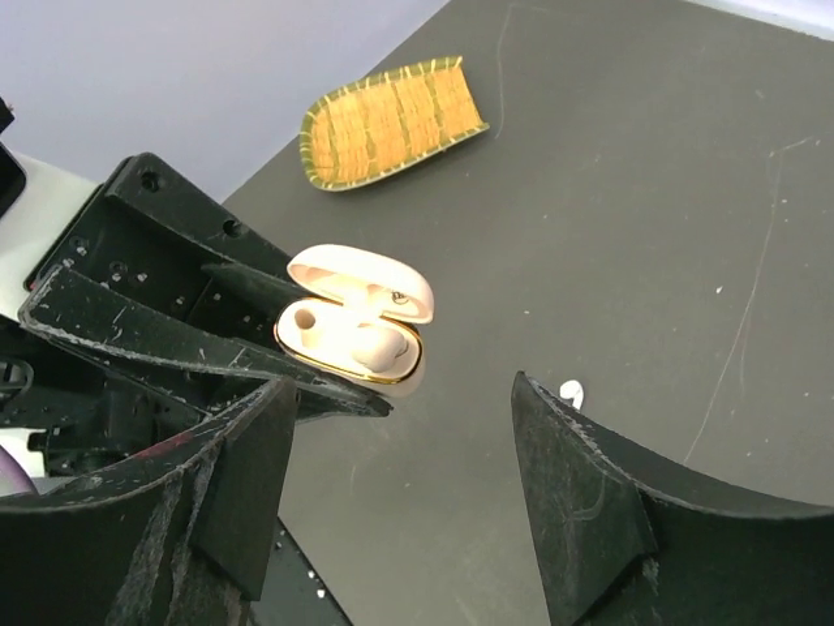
**Wider than 3 in? I mean the cream-peach charging case.**
No.

**How much distance separates the camera from the pale earbud at pixel column 378, row 346? Measure in inches.**
6.5

**The pale earbud at pixel column 378, row 346 — how wide is it in reality? Measure in inches.**
0.6

**Can you tell how far the cream-peach charging case is from the camera? Measure in inches.**
6.9

